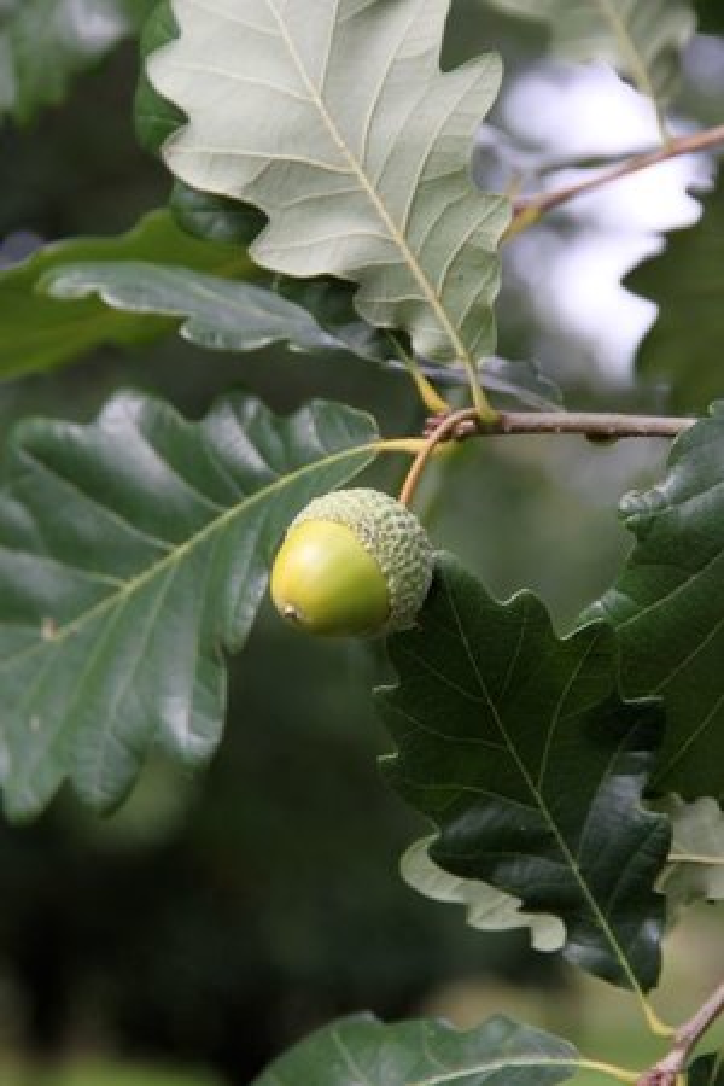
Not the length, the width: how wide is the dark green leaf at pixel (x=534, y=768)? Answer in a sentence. The estimated width of the dark green leaf at pixel (x=534, y=768) is 3.7cm.
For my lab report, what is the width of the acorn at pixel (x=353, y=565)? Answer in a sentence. Edge to edge, the acorn at pixel (x=353, y=565) spans 2.1cm.
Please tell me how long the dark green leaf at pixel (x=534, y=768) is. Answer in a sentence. A ruler laid along the dark green leaf at pixel (x=534, y=768) would read about 7.2cm.
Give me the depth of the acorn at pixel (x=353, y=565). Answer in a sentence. The acorn at pixel (x=353, y=565) is at a depth of 41.6cm.
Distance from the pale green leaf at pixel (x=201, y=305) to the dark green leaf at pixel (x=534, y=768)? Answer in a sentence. A string stretched from the dark green leaf at pixel (x=534, y=768) to the pale green leaf at pixel (x=201, y=305) would measure 13.4cm.
